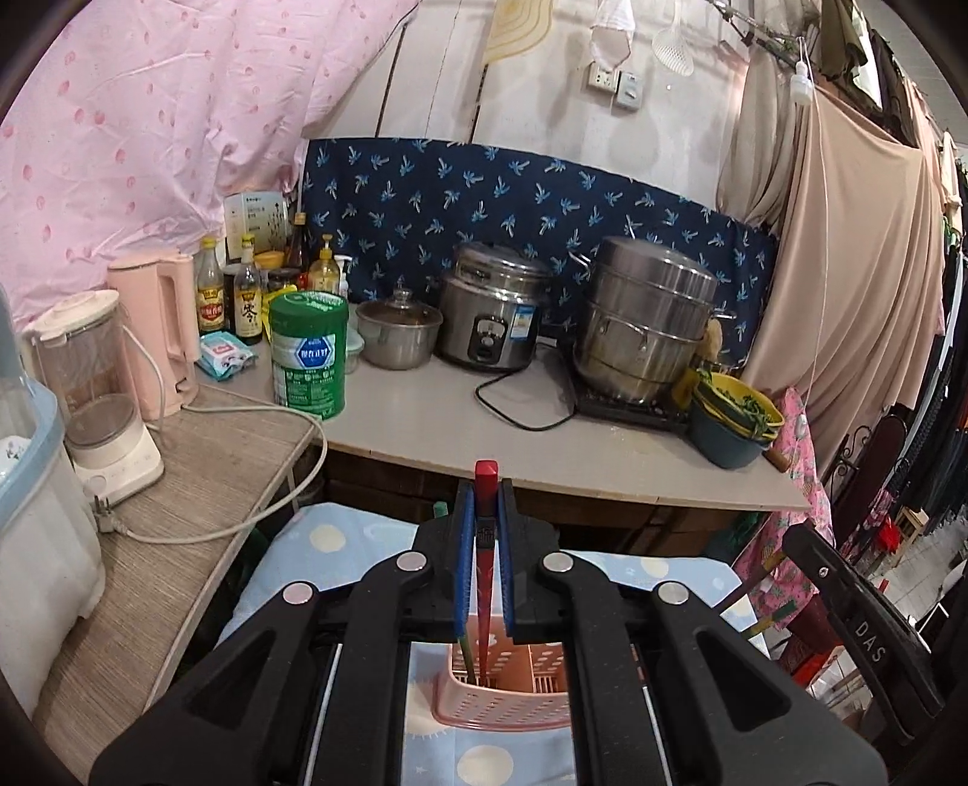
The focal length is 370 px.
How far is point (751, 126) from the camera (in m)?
0.720
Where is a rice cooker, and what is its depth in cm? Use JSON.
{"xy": [492, 298], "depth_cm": 74.9}
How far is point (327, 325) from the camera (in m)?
0.497
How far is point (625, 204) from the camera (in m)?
0.878
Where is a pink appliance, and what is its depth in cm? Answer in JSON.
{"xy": [169, 312], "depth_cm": 37.4}
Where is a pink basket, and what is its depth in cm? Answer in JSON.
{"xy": [522, 675], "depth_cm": 25.0}
